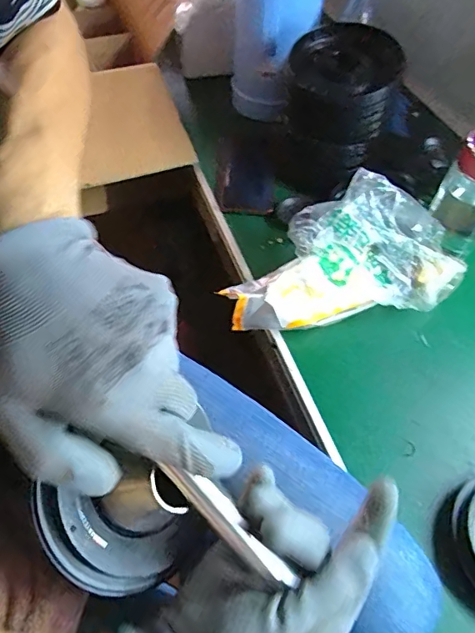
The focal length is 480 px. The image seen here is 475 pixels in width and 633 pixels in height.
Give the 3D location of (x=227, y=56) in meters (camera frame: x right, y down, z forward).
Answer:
(-0.016, -0.429, 0.738)

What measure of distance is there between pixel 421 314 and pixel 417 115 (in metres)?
0.343

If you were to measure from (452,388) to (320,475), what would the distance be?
0.759 feet

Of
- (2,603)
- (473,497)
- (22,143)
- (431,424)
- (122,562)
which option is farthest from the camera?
(431,424)

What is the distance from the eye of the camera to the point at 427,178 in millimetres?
704

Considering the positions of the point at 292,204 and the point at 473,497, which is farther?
the point at 292,204

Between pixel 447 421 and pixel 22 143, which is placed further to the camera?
pixel 447 421

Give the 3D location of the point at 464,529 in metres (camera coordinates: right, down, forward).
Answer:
(0.198, 0.183, 0.454)

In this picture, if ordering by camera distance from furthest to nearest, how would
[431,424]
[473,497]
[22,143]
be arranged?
[431,424], [473,497], [22,143]

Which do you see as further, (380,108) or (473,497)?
(380,108)

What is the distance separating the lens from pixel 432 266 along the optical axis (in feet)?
1.799

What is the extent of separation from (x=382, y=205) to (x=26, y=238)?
0.406 metres

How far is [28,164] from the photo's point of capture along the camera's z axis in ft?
0.842

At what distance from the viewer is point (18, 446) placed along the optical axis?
8.54 inches

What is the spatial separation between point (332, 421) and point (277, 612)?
268 mm

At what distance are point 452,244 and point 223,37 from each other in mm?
476

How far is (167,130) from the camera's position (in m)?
0.696

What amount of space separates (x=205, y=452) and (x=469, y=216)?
588 millimetres

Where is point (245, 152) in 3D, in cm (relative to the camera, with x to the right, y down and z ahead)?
(1.4, -29.6, 82.7)

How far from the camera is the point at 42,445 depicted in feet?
0.703

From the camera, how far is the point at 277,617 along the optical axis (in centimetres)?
26.6

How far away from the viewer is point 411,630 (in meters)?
0.343

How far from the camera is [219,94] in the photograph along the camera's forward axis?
80.3 cm
